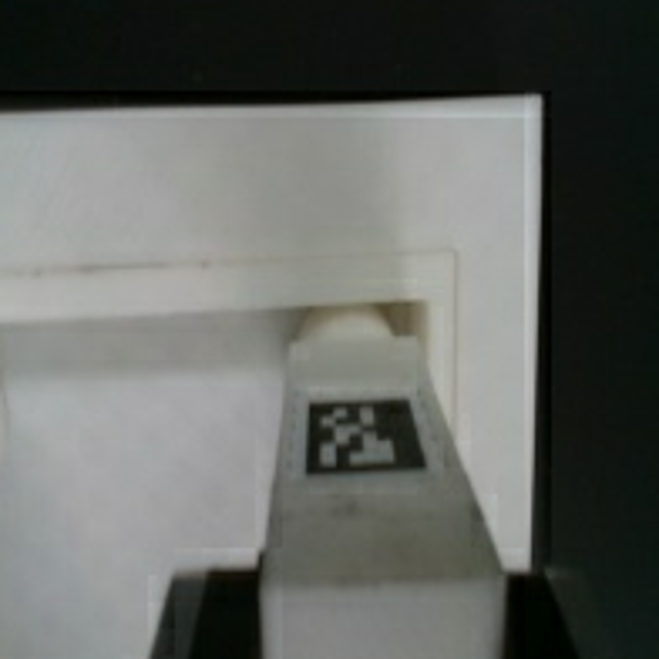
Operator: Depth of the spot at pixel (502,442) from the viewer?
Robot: ~14.0 cm
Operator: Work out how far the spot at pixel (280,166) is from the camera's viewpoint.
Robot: ~12.9 cm
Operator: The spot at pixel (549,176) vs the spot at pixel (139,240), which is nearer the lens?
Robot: the spot at pixel (139,240)
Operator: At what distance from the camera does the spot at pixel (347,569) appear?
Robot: ~6.5 cm
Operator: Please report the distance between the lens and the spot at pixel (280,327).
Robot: ~16.0 cm
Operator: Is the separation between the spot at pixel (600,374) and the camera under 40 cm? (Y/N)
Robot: Y
